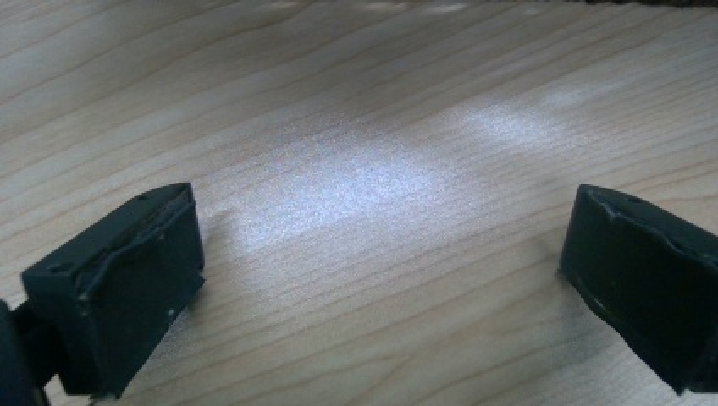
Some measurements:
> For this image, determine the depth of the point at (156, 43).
It's about 12 centimeters away.
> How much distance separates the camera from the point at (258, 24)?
Close to 12 centimeters.
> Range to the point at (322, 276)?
10 centimeters, roughly.
